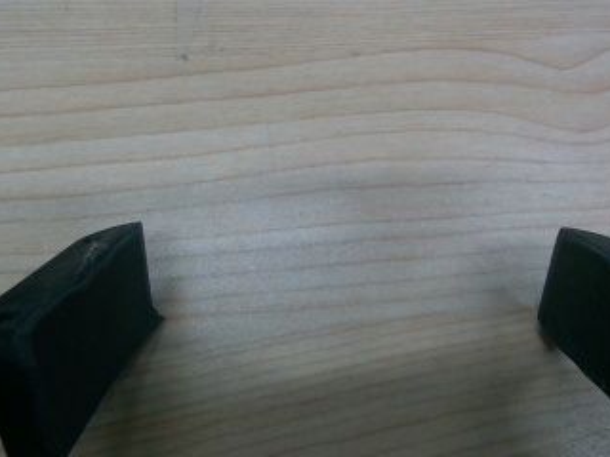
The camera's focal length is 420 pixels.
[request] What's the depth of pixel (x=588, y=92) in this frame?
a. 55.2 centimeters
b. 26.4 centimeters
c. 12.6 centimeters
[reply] c
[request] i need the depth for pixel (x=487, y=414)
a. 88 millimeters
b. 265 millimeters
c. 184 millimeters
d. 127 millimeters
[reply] a
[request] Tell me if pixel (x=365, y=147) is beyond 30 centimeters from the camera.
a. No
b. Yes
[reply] a
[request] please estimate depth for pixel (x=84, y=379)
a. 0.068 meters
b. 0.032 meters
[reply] a
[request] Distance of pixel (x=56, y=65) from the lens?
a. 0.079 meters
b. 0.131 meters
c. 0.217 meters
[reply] b
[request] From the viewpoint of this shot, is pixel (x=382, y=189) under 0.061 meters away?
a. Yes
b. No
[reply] b
